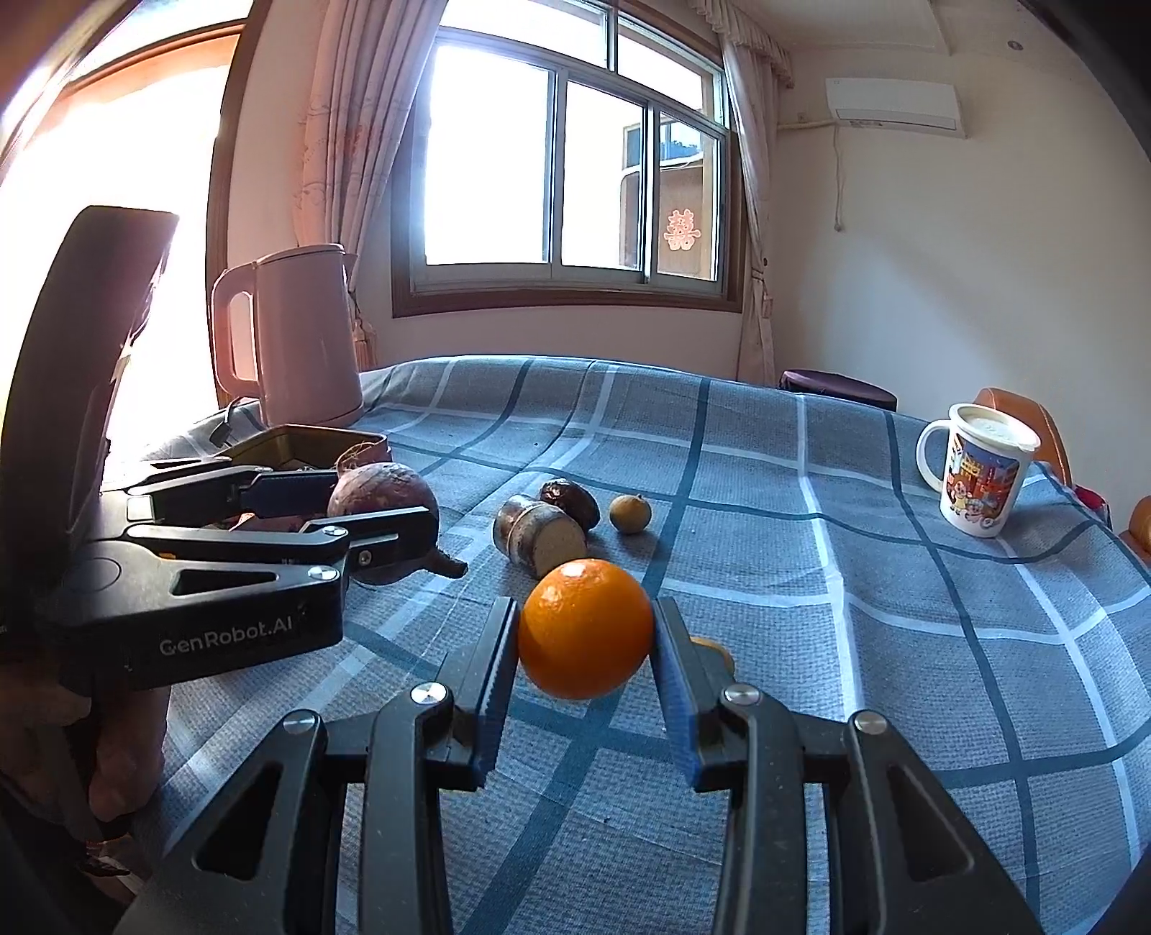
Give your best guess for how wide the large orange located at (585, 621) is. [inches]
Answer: 1.5 in.
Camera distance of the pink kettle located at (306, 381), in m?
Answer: 0.433 m.
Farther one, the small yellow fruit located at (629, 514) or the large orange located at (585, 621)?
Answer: The small yellow fruit.
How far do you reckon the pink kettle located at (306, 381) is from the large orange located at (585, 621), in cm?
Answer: 49.0 cm.
